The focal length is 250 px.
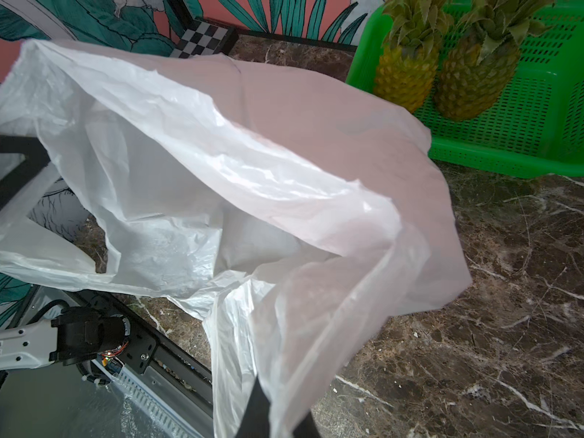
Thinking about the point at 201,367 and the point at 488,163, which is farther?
the point at 201,367

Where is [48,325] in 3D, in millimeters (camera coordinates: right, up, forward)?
(-392, -159, 360)

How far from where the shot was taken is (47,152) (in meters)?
0.16

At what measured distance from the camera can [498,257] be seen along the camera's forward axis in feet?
1.39

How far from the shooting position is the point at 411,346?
411mm

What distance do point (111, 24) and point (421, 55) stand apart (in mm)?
685

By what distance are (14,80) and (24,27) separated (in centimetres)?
52.3

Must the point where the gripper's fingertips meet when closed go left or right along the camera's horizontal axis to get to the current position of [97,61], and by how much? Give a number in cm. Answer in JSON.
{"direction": "left", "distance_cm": 9.0}

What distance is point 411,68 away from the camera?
0.41 meters

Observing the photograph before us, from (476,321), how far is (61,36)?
93.4 centimetres

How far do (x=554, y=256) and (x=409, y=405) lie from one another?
1.607 ft

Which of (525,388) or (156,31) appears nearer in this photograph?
(525,388)

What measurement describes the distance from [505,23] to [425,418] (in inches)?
17.55

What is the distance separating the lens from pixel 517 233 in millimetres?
428

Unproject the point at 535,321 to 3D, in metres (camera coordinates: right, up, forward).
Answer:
(0.363, -0.143, 0.394)

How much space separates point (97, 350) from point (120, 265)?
363mm

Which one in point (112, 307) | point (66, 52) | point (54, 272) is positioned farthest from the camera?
point (112, 307)

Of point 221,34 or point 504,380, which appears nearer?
point 504,380

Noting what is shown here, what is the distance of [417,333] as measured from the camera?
415mm

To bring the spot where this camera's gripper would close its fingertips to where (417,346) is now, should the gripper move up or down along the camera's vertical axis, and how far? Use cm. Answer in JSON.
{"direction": "down", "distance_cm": 13.9}

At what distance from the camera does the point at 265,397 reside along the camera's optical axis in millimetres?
66

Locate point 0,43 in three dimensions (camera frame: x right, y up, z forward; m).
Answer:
(-0.536, 0.300, 0.417)

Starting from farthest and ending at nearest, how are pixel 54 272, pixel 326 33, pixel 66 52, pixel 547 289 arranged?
pixel 326 33, pixel 547 289, pixel 54 272, pixel 66 52

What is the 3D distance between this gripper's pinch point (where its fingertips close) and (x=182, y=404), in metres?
0.48

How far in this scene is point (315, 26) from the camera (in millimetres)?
607

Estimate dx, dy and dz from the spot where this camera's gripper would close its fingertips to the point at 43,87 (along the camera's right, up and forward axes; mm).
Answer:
(-153, 132, 53)

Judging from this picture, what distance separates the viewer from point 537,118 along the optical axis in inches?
18.29
